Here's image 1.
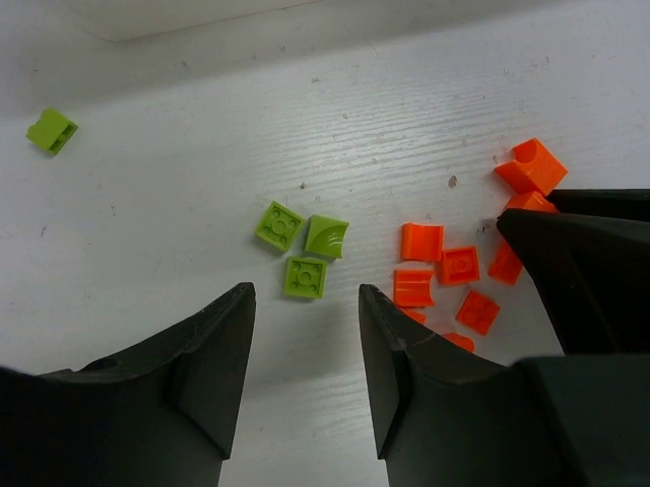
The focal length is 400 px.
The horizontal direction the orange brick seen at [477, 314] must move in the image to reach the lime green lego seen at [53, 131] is left.
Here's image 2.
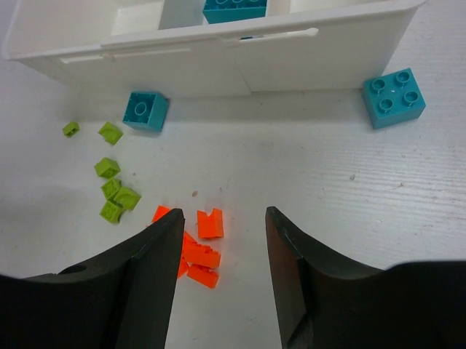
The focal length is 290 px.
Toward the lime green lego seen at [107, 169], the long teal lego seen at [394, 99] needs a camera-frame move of 23.3 cm left, 4.6 cm down and 7.5 cm forward.
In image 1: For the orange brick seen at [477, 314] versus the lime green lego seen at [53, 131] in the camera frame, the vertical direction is down.
